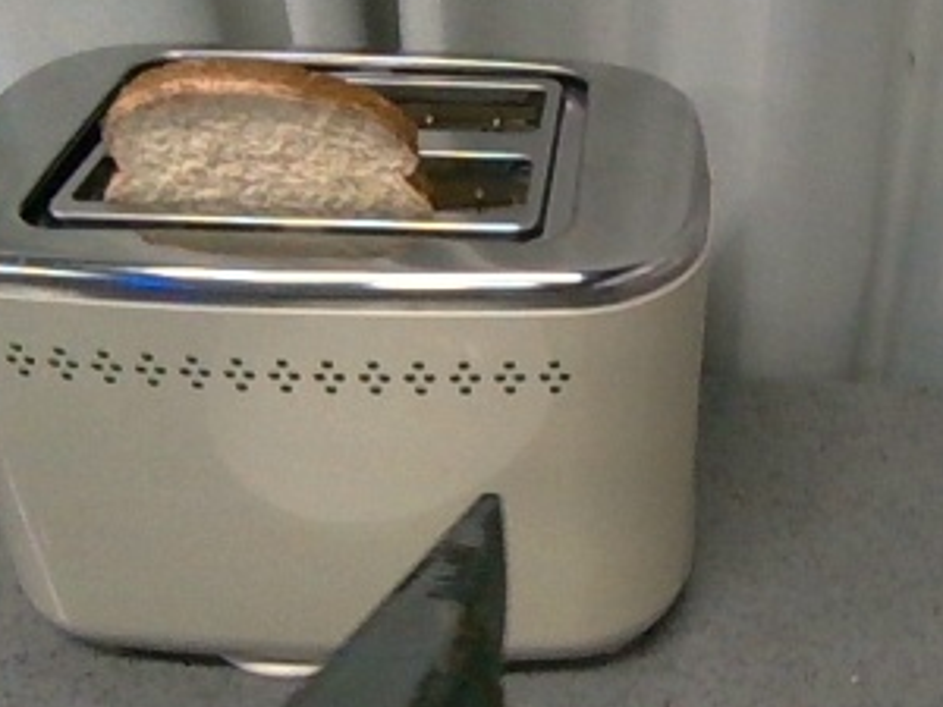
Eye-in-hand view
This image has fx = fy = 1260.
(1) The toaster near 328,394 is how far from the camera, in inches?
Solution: 14.8 inches
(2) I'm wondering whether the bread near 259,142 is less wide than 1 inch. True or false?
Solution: False
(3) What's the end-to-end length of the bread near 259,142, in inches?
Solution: 3.6 inches
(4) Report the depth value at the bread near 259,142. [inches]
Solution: 14.5 inches
